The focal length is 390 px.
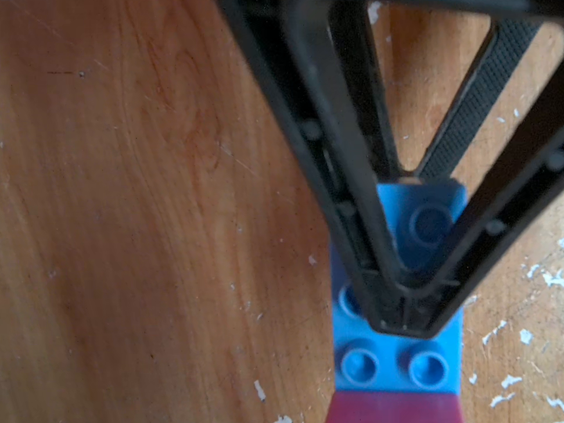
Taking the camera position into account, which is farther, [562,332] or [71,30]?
[71,30]

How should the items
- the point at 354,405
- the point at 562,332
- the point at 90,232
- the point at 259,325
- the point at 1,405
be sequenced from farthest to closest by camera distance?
the point at 1,405
the point at 90,232
the point at 259,325
the point at 562,332
the point at 354,405

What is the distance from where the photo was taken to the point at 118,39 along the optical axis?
0.19 meters

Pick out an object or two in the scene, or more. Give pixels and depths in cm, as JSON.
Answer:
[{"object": "light blue brick", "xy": [394, 367], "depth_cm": 9.2}]

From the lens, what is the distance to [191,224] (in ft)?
0.62

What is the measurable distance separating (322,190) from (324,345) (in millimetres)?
128

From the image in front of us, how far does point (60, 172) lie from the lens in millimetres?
207

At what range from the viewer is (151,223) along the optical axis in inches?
7.73

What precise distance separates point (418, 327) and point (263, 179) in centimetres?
10.7

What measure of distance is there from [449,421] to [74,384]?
20.3 centimetres

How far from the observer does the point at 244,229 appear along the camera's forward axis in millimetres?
182

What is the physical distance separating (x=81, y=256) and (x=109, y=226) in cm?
2.1

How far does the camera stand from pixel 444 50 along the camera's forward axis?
0.14m

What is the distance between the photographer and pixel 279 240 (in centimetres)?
17.8

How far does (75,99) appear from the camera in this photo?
19.9cm

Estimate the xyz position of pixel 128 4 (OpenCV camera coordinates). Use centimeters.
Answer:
(-5.7, -7.6, 18.5)

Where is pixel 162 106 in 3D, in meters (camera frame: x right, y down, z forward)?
(-0.046, -0.040, 0.186)
